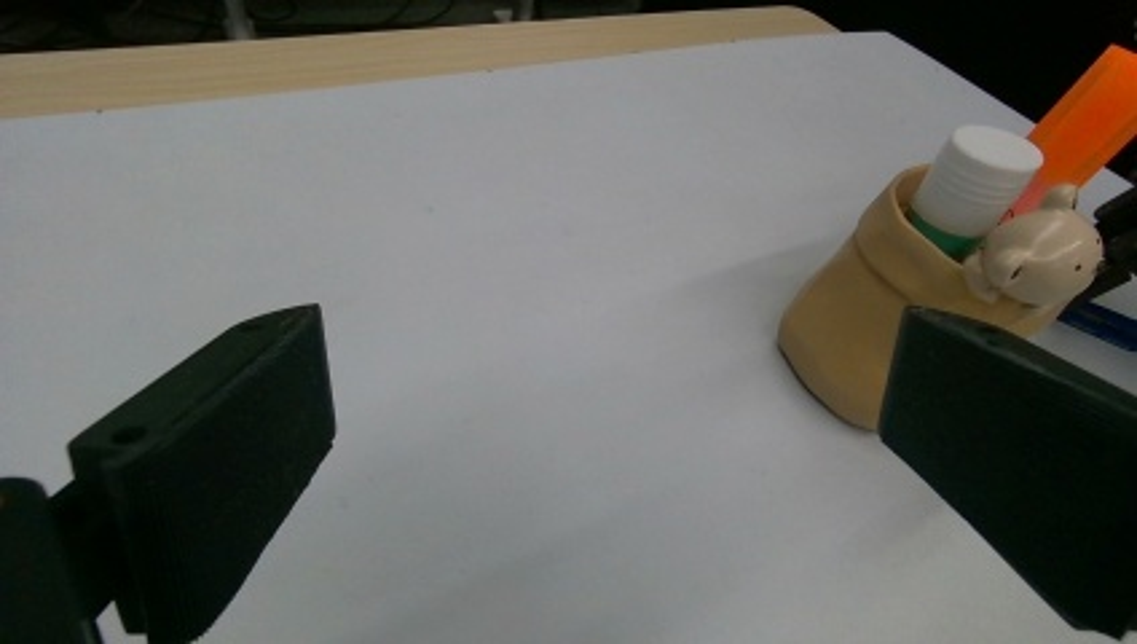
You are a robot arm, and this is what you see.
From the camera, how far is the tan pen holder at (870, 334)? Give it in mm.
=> about 205 mm
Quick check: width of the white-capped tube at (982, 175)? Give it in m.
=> about 0.026 m
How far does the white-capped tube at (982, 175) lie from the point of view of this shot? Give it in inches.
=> about 6.7 in
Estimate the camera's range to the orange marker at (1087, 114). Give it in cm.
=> about 18.7 cm
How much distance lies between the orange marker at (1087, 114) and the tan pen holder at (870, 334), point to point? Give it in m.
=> about 0.096 m
